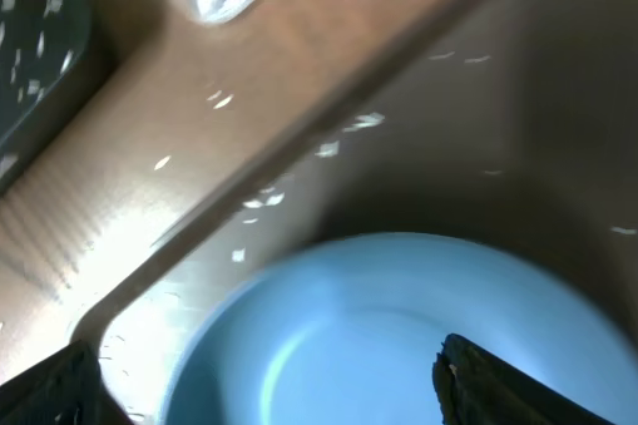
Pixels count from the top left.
State the distance between the gripper fingertips and the light-blue dish at (302, 377).
Answer: 0.130 m.
